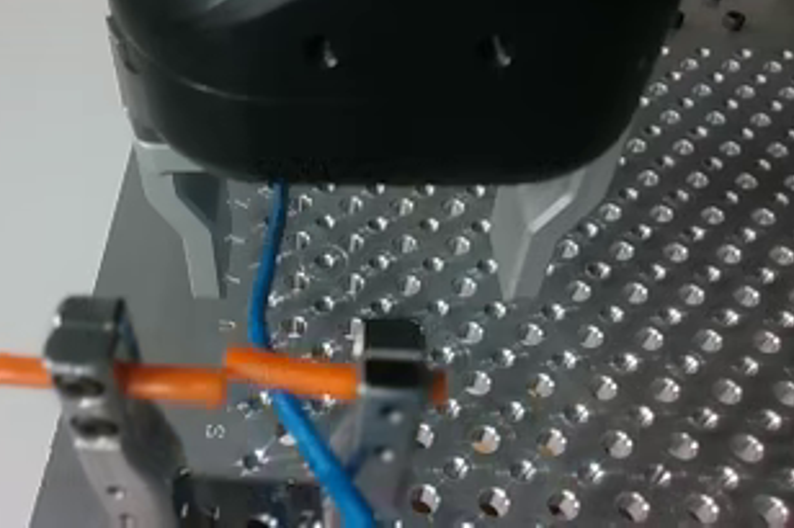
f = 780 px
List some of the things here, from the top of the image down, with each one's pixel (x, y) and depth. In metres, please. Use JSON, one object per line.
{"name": "metal clamp fixture", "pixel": [395, 377], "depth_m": 0.061}
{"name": "metal clamp fixture", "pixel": [127, 452], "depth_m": 0.073}

